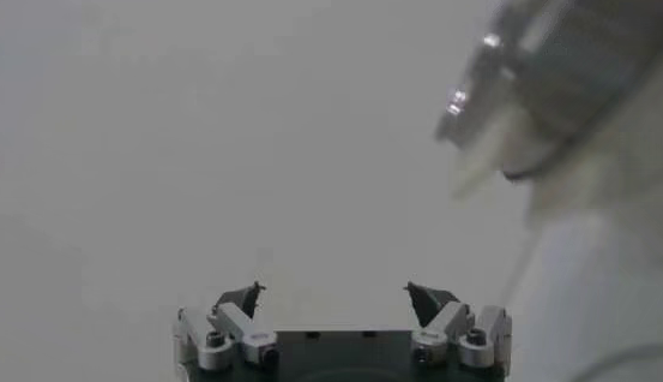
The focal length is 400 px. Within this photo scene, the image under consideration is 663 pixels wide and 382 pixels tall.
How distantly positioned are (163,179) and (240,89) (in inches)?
7.27

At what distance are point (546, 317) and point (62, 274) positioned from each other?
2.111 feet

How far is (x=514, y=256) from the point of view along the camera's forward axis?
2.028 feet

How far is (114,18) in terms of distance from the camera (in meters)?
0.63

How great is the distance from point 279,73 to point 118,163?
28.6 centimetres

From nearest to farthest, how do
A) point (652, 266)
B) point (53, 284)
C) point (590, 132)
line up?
1. point (590, 132)
2. point (652, 266)
3. point (53, 284)

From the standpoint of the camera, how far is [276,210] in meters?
0.59

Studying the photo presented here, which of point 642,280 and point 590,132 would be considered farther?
point 642,280

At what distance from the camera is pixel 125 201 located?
570mm

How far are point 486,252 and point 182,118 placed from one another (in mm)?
511

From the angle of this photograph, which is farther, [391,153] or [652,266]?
[391,153]

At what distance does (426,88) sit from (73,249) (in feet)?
1.96

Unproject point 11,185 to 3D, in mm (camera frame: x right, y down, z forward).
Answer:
(-474, -8, 558)

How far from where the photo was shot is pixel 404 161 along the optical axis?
24.95 inches

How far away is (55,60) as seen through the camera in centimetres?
60.3

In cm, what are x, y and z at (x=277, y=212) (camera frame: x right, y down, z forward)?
(-8.2, 3.2, 59.5)

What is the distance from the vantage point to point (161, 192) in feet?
1.90

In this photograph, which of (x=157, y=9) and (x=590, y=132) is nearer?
(x=590, y=132)

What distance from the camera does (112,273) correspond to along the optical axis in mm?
550

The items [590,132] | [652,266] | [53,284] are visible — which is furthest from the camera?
[53,284]

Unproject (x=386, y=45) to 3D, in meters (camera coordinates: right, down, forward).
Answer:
(0.092, -0.244, 0.679)

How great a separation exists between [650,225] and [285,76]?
50.2cm

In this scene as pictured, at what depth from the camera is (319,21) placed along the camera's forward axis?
2.205ft
